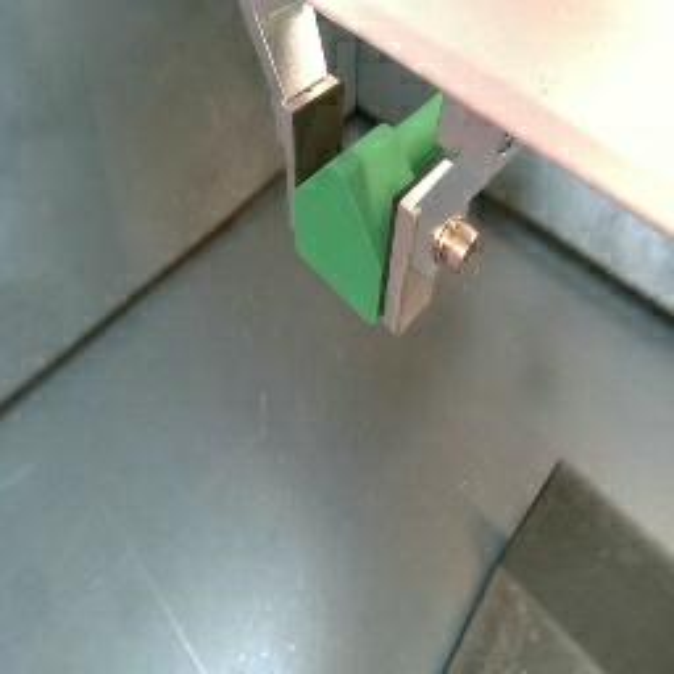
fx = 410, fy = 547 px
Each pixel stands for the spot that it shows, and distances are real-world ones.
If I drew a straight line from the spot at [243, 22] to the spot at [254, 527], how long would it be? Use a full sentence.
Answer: The spot at [254, 527] lies at a distance from the spot at [243, 22] of about 0.225 m.
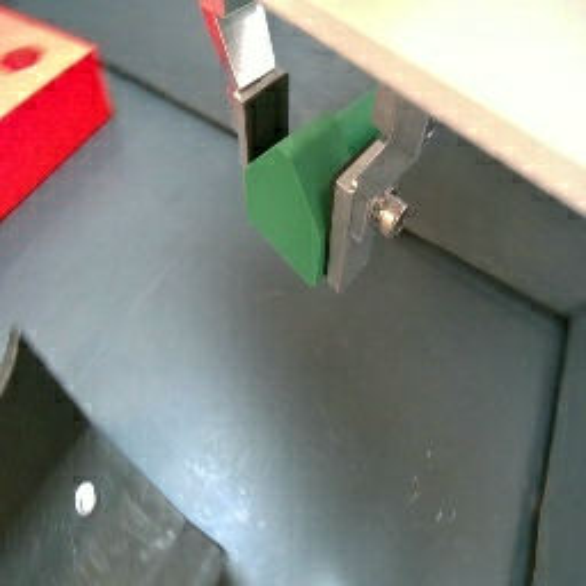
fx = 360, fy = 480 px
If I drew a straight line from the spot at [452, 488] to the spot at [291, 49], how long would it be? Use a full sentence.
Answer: The spot at [291, 49] lies at a distance from the spot at [452, 488] of about 0.267 m.
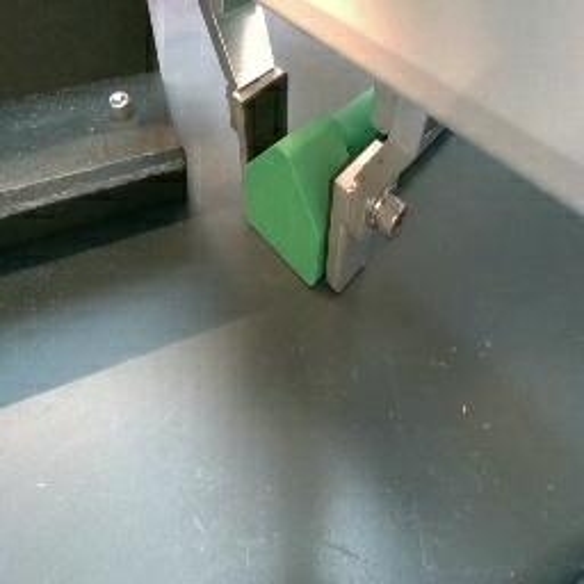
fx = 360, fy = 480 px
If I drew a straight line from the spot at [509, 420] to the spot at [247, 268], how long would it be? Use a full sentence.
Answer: The spot at [247, 268] lies at a distance from the spot at [509, 420] of about 0.102 m.
